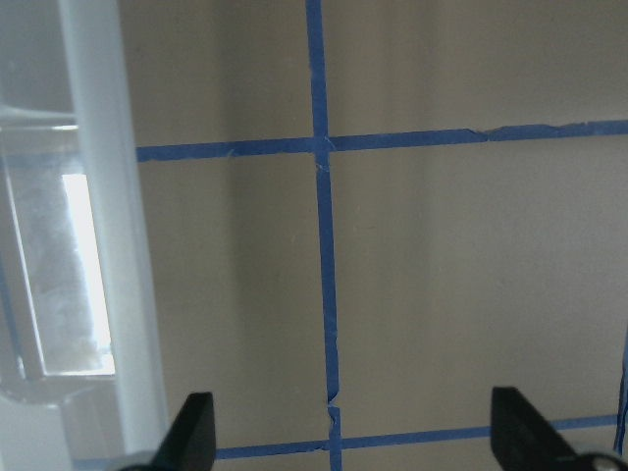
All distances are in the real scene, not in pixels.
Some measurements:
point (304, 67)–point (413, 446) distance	31.0 centimetres
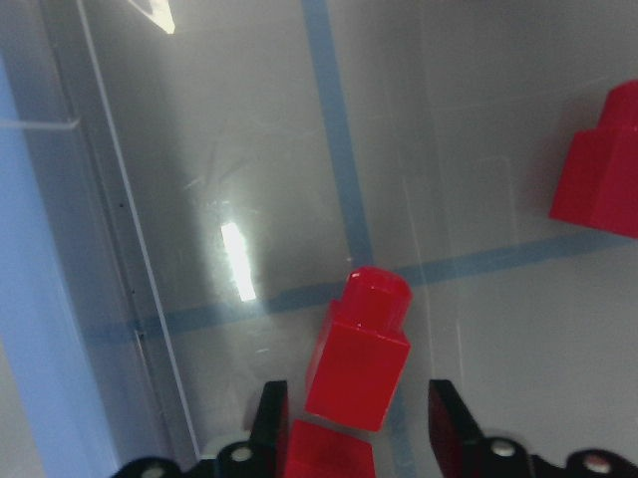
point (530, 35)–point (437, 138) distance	5.9 centimetres
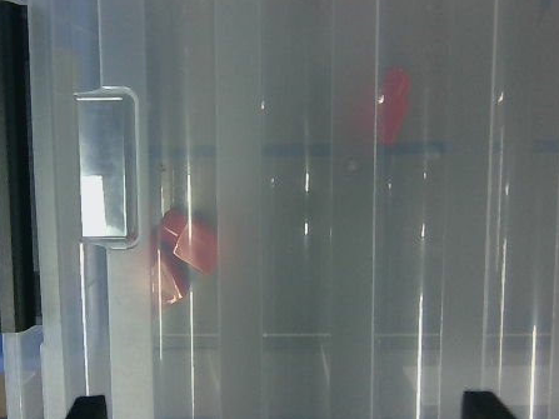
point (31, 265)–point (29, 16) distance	12.9 centimetres
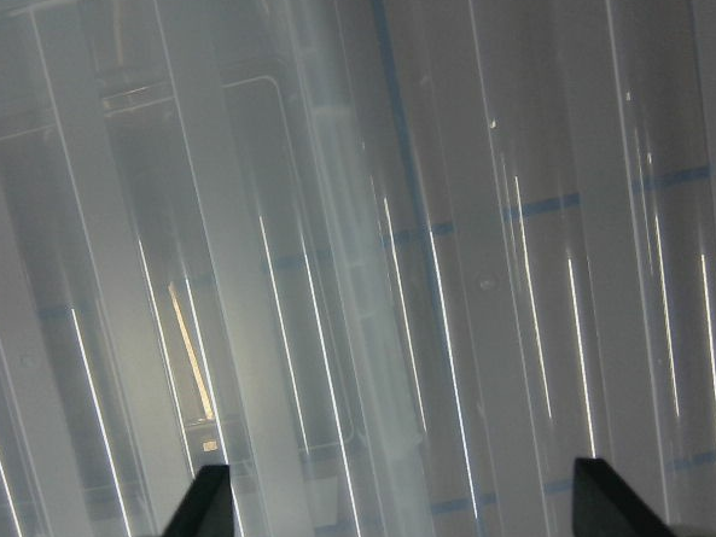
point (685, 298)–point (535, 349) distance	12.9 centimetres
